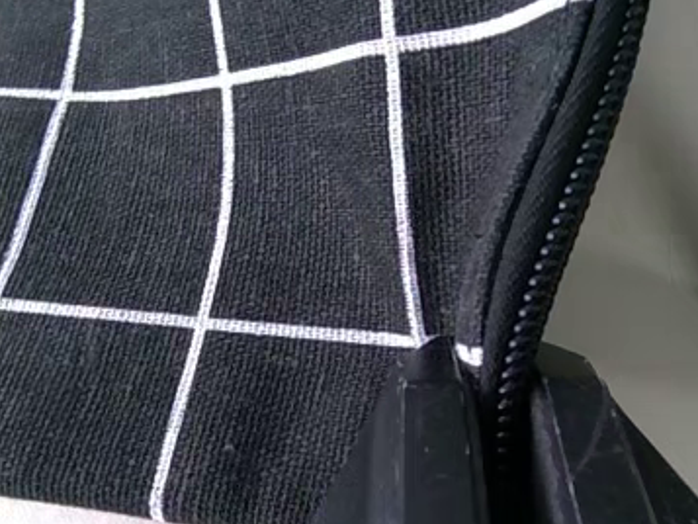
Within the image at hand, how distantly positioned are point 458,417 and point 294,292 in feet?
0.168

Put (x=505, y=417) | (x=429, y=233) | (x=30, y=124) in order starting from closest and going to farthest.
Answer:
(x=505, y=417)
(x=429, y=233)
(x=30, y=124)

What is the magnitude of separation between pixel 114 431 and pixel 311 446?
0.035m

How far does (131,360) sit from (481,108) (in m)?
0.069

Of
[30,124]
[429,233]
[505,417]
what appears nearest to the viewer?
[505,417]

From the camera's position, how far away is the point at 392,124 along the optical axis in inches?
4.53

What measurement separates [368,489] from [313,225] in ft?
0.201

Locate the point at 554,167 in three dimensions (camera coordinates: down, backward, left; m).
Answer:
(-0.009, -0.076, -0.020)

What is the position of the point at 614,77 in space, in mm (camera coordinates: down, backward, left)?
(-18, -76, -26)

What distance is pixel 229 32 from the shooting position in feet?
0.478

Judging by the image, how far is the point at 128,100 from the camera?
155 millimetres

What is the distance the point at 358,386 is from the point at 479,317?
0.032m

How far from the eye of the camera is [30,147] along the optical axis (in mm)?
157

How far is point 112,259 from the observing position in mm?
139

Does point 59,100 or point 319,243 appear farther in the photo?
point 59,100

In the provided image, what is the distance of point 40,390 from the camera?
0.131 m

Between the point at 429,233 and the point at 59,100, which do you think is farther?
the point at 59,100

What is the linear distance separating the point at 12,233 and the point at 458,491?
4.41 inches

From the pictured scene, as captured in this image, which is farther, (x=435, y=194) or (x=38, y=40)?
(x=38, y=40)

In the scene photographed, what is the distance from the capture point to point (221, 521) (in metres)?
0.109

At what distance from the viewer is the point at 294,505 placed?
0.341 feet

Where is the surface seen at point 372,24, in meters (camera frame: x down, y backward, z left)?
(-0.036, -0.121, -0.004)

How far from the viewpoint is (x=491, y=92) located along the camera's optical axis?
0.104 meters
